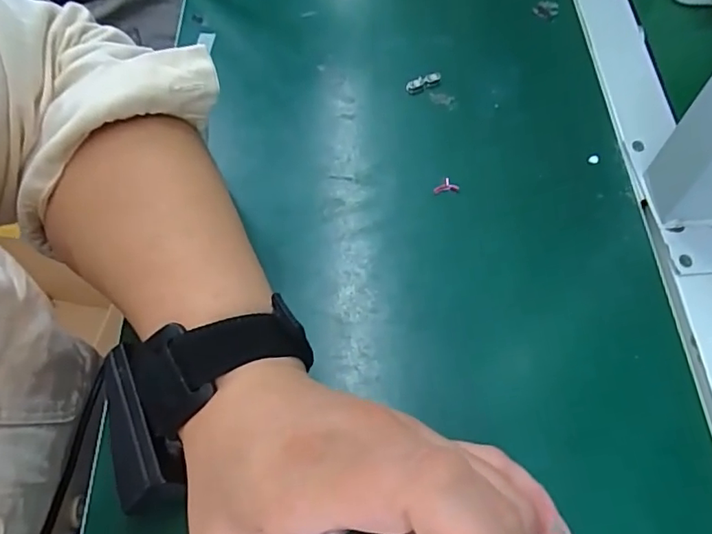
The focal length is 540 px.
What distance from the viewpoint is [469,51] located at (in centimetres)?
38.6

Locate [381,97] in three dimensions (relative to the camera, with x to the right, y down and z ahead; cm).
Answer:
(1.8, -11.4, 36.9)

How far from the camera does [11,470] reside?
0.685ft

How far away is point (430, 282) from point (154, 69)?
0.174 metres

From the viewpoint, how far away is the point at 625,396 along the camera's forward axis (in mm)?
270

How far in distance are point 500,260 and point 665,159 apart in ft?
0.353

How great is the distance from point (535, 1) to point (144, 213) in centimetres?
33.7

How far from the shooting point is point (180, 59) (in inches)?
10.40

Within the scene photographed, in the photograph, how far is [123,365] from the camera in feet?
0.802

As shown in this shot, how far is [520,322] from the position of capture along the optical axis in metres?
0.290

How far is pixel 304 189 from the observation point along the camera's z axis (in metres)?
0.331

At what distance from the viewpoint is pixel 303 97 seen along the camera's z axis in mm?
370

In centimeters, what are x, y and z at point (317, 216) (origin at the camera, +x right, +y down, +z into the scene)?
(-2.2, -2.9, 32.2)

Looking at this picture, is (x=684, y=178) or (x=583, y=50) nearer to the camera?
(x=684, y=178)

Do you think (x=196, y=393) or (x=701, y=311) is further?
(x=701, y=311)

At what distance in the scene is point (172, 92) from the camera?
261mm

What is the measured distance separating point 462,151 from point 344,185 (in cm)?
7.9

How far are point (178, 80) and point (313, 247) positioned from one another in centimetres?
10.8

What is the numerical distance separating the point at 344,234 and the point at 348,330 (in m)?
0.059

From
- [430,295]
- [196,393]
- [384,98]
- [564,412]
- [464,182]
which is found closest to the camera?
[196,393]

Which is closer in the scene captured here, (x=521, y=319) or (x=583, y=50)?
(x=521, y=319)

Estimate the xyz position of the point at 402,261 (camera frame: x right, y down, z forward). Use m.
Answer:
(0.027, -0.003, 0.307)

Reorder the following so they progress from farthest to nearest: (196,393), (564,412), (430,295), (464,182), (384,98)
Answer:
(384,98) > (464,182) > (430,295) > (564,412) > (196,393)
